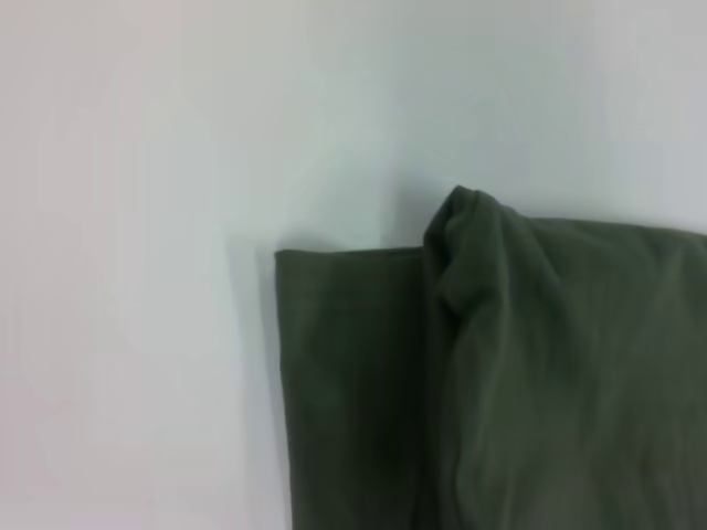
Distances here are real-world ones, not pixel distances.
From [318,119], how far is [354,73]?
0.026 meters

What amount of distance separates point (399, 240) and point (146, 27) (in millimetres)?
112

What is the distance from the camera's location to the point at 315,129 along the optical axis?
0.792 ft

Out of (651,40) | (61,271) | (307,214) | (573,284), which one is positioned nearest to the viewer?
(61,271)

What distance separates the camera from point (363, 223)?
244 mm

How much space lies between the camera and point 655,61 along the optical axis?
0.329 metres

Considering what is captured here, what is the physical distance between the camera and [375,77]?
257 millimetres

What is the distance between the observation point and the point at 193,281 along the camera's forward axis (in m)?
0.212

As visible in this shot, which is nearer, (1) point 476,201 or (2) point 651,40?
(1) point 476,201

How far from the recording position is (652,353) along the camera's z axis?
0.292 m

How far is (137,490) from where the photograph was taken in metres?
0.195

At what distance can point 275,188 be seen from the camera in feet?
0.755

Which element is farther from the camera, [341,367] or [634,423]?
[634,423]

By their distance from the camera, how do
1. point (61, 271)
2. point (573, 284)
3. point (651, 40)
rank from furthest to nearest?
1. point (651, 40)
2. point (573, 284)
3. point (61, 271)

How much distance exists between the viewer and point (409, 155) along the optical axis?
0.845 ft

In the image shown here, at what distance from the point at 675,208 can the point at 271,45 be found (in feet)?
0.670

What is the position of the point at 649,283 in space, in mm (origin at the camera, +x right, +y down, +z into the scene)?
(134, 6, 299)

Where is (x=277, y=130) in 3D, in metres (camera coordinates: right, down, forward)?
(-0.024, -0.048, 0.234)

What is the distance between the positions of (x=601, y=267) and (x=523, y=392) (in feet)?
0.238

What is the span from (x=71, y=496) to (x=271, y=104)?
5.46 inches

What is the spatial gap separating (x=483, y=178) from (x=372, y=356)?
0.301ft

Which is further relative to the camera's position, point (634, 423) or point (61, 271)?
point (634, 423)

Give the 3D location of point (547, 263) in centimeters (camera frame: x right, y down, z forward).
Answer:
(7.3, -0.2, 24.5)
